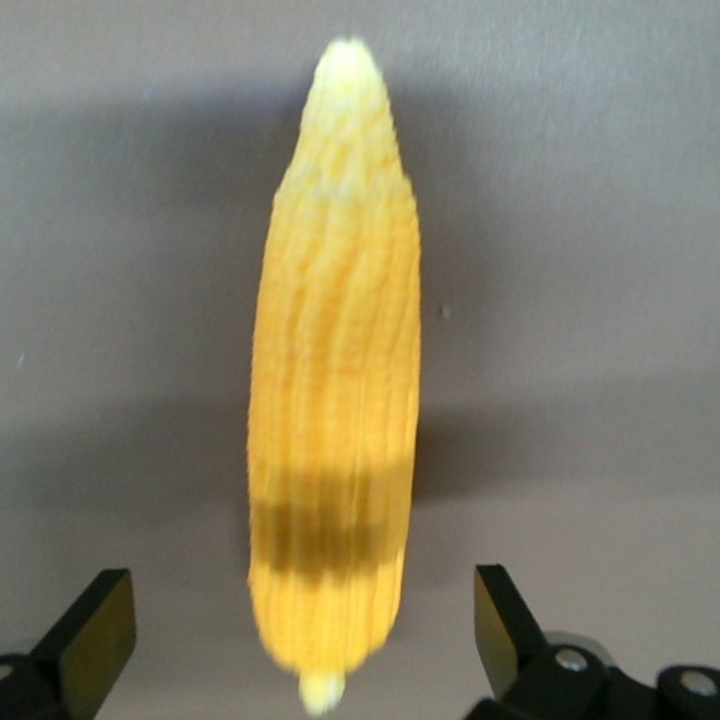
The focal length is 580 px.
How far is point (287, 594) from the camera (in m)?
0.169
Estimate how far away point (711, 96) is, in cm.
15.1
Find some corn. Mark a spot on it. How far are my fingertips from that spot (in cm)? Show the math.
Where the fingertips would meet: at (305, 573), depth: about 16.4 cm
Corn: at (333, 390), depth: about 14.6 cm
Forward = object depth - fingertip depth = 14.6 - 16.4 = -1.8 cm
Right of the fingertips: about 0.8 cm
Down from the fingertips: about -5.3 cm
Total distance = sqrt(forward^2 + right^2 + down^2) = sqrt((-1.8)^2 + 0.8^2 + (-5.3)^2) = 5.7 cm
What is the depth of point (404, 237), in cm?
13.9
